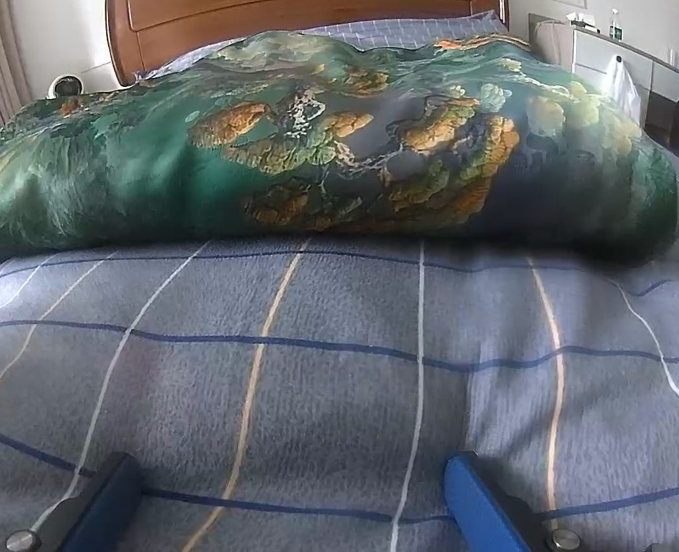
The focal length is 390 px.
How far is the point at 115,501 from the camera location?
76mm

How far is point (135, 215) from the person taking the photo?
159mm

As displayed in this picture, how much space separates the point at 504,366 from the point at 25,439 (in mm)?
161

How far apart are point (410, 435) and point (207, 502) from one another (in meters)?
0.061

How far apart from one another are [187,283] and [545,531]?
0.497 feet

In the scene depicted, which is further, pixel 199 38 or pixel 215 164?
pixel 199 38

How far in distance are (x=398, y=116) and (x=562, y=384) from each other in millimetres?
117

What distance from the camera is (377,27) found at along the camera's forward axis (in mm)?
1314

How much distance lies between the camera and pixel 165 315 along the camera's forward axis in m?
0.143

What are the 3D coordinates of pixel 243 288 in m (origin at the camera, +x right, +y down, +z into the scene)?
(-0.037, 0.004, 0.149)

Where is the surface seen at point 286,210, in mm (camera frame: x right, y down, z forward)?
(-21, -27, 159)

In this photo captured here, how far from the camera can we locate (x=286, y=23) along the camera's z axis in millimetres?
1416

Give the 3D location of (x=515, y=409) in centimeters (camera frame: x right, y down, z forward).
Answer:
(5.5, 3.8, 10.8)

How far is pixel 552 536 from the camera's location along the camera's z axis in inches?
2.50

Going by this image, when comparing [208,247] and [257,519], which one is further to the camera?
[208,247]

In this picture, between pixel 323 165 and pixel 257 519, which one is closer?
pixel 257 519

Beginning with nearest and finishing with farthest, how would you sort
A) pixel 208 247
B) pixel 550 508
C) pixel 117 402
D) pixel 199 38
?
pixel 550 508 < pixel 117 402 < pixel 208 247 < pixel 199 38

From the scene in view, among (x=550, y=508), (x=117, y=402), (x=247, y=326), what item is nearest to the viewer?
(x=550, y=508)

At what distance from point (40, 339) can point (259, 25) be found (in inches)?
67.59

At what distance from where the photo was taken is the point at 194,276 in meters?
0.158

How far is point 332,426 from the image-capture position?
10.4cm

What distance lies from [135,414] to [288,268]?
3.12 inches

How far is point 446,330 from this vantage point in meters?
0.134
